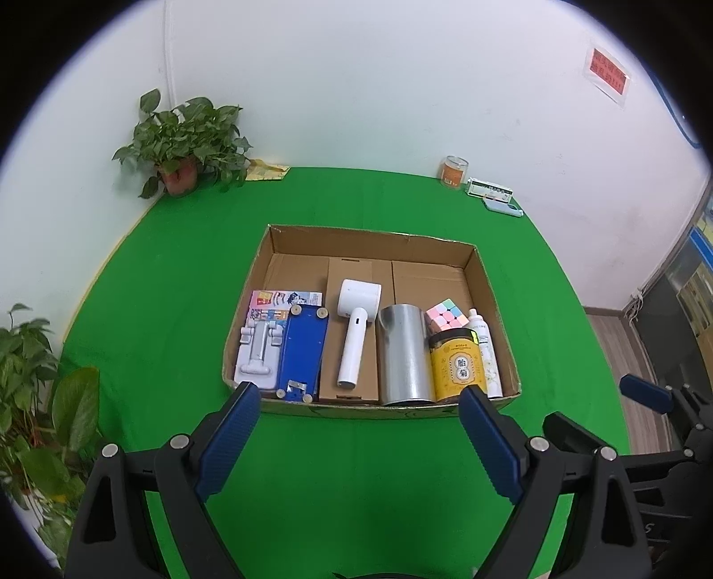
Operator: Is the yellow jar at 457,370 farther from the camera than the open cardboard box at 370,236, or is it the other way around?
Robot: the open cardboard box
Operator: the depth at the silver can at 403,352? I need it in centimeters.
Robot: 36.5 centimeters
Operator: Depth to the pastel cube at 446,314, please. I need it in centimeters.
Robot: 43.0 centimeters
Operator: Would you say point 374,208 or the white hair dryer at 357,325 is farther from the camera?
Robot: point 374,208
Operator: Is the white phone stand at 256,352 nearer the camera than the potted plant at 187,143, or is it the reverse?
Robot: the white phone stand
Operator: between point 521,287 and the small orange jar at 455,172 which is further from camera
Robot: the small orange jar at 455,172
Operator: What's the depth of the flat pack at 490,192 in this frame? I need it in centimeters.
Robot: 83.0 centimeters
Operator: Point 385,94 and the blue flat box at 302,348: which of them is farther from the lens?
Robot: point 385,94
